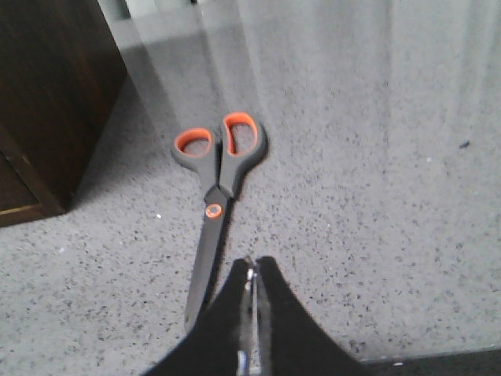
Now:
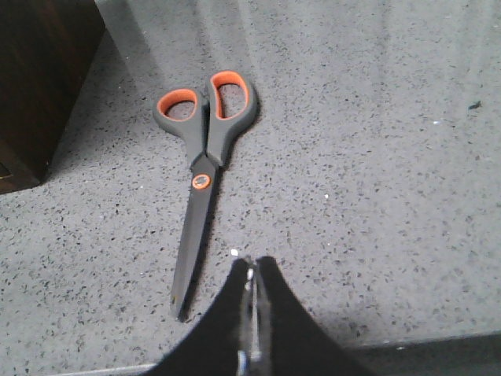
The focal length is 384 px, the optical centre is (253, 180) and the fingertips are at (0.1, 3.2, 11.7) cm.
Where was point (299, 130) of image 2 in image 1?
[304, 165]
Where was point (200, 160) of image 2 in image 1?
[212, 192]
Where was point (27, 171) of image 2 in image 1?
[54, 201]
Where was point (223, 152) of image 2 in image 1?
[234, 185]
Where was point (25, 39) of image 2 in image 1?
[59, 84]
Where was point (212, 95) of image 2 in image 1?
[225, 134]
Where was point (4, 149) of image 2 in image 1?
[36, 180]
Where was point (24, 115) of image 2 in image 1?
[55, 150]
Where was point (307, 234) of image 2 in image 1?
[310, 259]
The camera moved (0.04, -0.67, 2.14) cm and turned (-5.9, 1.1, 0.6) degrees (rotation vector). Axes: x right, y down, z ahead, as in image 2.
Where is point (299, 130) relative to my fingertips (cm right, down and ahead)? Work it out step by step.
Same point in image 1: (304, 165)
Lens distortion: small
Corrected for the turn = (304, 165) rotated by (5.9, -1.1, -0.6) degrees = (297, 125)
Disparity in y = 125 − 130 = -5 px, too small to triangulate
Estimated depth ≈ 26.2 cm
Right of the camera = (x − centre x) × depth ÷ focal length = (299 − 253) × 26.2 ÷ 384 = 3.1 cm
Down from the camera = (y − centre y) × depth ÷ focal length = (130 − 180) × 26.2 ÷ 384 = -3.4 cm
Offset = (right, down, depth) − fingertips = (3.1, -3.4, 26.2) − (0.1, 3.2, 11.7) = (3.0, -6.6, 14.5) cm
Between the fingers? no
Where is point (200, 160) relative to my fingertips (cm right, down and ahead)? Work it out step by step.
Same point in image 1: (212, 192)
Lens distortion: small
Corrected for the turn = (212, 192) rotated by (5.9, -1.1, -0.6) degrees = (204, 153)
Disparity in y = 153 − 160 = -7 px, too small to triangulate
Estimated depth ≈ 24.6 cm
Right of the camera = (x − centre x) × depth ÷ focal length = (200 − 253) × 24.6 ÷ 384 = -3.4 cm
Down from the camera = (y − centre y) × depth ÷ focal length = (160 − 180) × 24.6 ÷ 384 = -1.3 cm
Offset = (right, down, depth) − fingertips = (-3.4, -1.3, 24.6) − (0.1, 3.2, 11.7) = (-3.5, -4.5, 12.9) cm
Between the fingers? no
